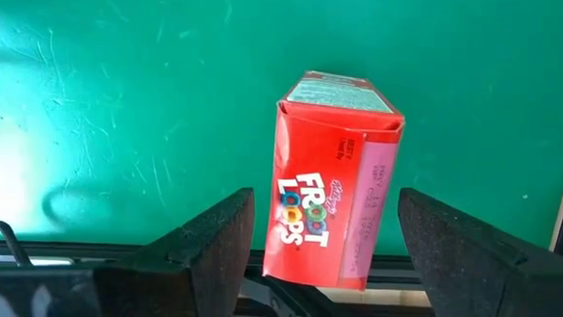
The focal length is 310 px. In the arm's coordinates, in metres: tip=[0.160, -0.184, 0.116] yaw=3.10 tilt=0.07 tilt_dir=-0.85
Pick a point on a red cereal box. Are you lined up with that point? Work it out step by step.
Red cereal box: pixel (340, 122)
Spot straight below the gripper: (328, 200)
Offset right in the image ≈ 0.004 m
Offset up in the image ≈ 0.028 m
Image right, in the arm's axes = (cos(yaw), sin(yaw)) = (cos(3.10), sin(3.10)) = (-0.999, 0.042)
Image up, in the arm's axes = (-sin(yaw), cos(yaw)) = (-0.042, -0.999)
Move = offset right × image right + offset up × image up = 0.004 × (-0.999, 0.042) + 0.028 × (-0.042, -0.999) = (-0.005, -0.028) m
Goal = tip + move = (0.160, -0.184) + (-0.005, -0.028) = (0.155, -0.212) m
Length of the move = √((-0.005)² + (-0.028)²) = 0.028 m
Lined up (within 0.02 m)? 0.028 ≥ 0.02, so no
